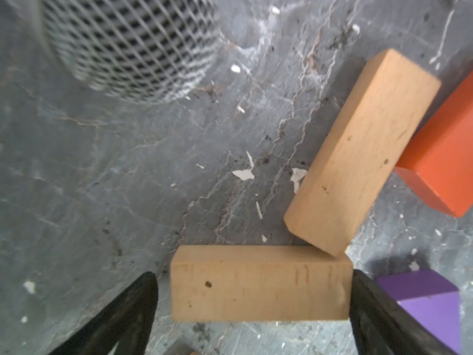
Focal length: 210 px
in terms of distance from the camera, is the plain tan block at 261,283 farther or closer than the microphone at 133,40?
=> farther
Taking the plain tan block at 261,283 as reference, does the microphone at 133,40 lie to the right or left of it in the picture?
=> left
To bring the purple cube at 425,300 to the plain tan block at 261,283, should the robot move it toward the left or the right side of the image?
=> left
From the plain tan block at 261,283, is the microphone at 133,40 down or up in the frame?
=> up
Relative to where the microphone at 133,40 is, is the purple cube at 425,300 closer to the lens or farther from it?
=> farther
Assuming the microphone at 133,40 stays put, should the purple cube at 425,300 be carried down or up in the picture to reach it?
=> up
